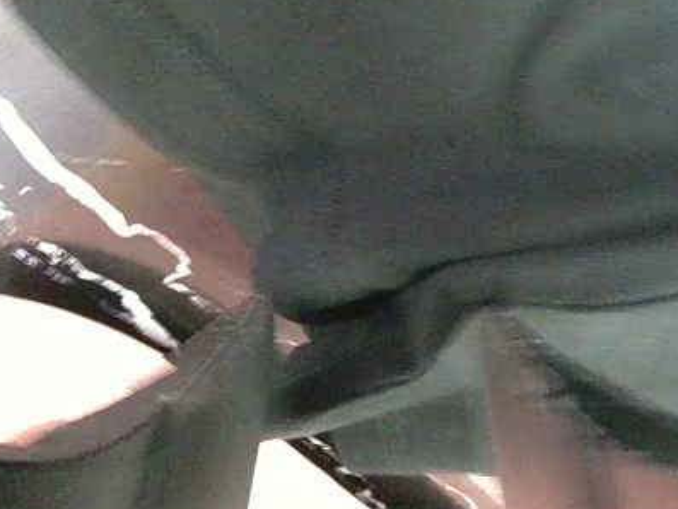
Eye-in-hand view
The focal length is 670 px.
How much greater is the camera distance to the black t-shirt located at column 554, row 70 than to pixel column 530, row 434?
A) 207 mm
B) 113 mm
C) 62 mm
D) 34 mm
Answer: D) 34 mm
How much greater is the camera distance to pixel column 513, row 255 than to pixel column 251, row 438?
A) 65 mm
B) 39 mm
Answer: B) 39 mm
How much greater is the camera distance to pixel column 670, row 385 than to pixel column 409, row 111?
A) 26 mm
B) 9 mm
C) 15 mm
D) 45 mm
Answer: A) 26 mm
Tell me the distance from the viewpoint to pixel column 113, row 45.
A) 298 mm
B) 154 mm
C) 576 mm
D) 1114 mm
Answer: B) 154 mm
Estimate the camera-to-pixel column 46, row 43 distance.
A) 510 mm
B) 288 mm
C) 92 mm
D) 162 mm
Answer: D) 162 mm
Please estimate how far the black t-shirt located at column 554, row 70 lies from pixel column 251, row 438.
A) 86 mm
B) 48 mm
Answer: A) 86 mm
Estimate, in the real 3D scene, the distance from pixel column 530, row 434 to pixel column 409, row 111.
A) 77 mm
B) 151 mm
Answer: A) 77 mm
